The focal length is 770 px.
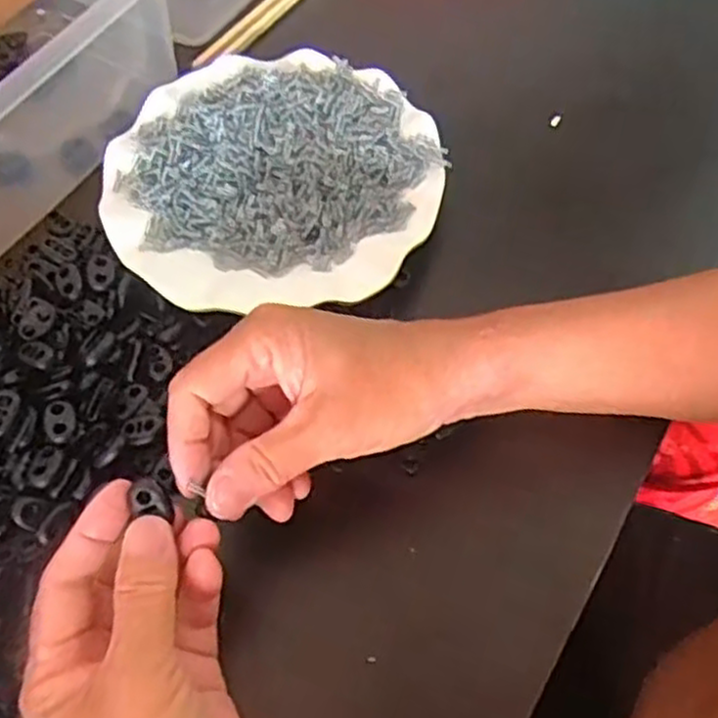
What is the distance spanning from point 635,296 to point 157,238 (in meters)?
0.245

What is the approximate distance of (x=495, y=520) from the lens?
0.359 m

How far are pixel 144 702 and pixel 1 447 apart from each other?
154 millimetres

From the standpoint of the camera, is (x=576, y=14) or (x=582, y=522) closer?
(x=582, y=522)

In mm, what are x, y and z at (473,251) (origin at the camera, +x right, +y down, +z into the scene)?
(64, -60, 430)

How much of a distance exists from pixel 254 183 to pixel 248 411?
15.7 centimetres

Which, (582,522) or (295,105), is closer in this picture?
(582,522)

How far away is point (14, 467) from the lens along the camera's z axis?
1.143 ft

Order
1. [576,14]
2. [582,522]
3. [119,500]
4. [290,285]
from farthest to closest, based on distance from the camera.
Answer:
[576,14]
[290,285]
[582,522]
[119,500]

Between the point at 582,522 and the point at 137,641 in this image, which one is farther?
the point at 582,522

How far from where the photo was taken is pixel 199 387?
0.293 meters

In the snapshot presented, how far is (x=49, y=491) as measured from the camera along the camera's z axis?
1.127 feet

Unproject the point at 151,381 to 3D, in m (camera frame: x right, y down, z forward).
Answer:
(-0.102, 0.011, 0.379)

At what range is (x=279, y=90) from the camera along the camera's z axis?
44.5 cm

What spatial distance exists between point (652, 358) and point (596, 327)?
1.04 inches

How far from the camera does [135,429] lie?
364mm

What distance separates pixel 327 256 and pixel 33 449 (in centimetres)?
17.4

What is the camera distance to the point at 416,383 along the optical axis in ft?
0.967

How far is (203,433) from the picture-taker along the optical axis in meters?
0.298

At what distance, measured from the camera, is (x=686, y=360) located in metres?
0.314

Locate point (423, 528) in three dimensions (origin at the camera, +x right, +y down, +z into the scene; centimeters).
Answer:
(3.0, 8.0, 36.1)

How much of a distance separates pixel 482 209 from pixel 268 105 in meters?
0.136

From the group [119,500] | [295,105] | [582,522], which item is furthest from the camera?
[295,105]
